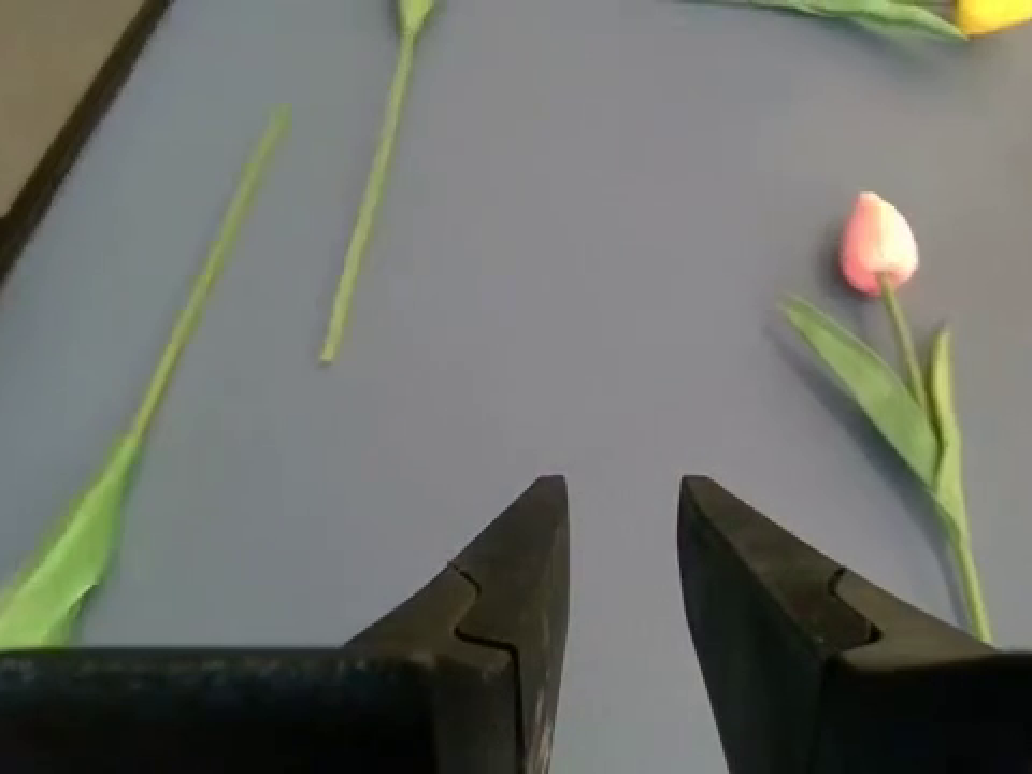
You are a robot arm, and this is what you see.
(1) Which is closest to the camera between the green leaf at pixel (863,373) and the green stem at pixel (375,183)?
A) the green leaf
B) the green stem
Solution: A
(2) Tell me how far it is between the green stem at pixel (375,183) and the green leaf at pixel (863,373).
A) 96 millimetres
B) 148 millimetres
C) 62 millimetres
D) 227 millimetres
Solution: D
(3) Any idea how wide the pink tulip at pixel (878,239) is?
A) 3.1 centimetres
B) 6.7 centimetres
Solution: A
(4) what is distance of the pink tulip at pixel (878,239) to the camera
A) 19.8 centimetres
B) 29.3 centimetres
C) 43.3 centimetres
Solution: B
